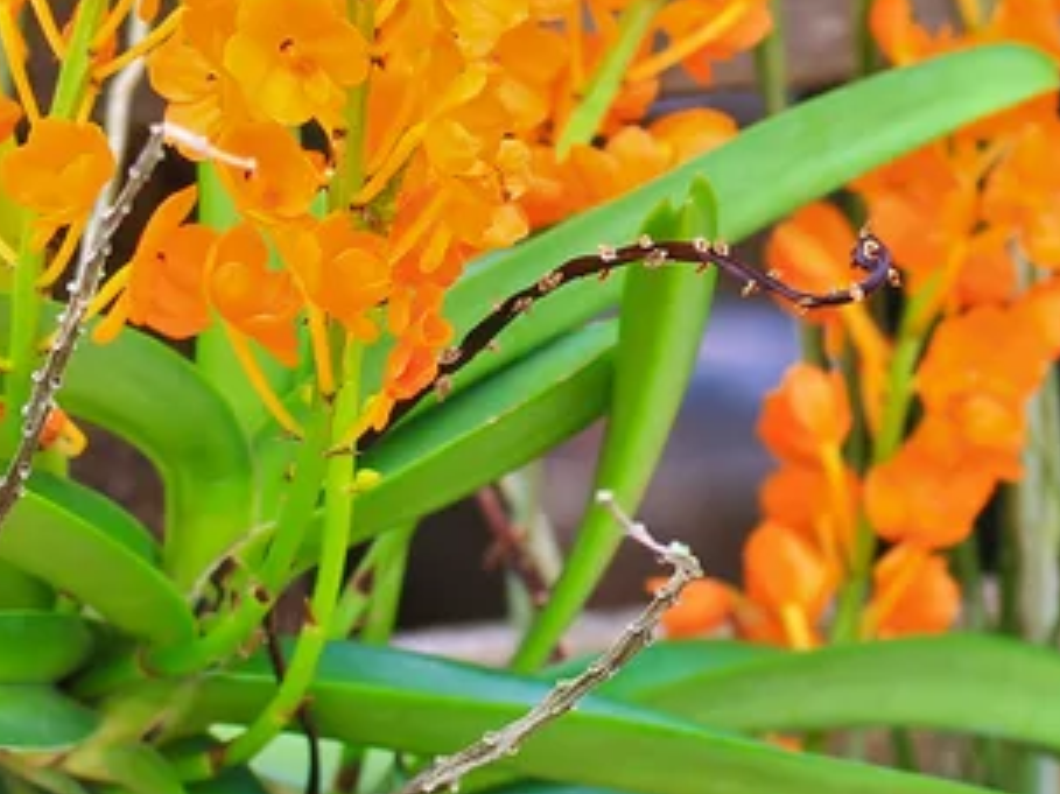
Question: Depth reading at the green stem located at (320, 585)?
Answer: 0.40 m

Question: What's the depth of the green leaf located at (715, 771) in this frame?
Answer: 0.43 m

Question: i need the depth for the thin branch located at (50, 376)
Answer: 0.38 m

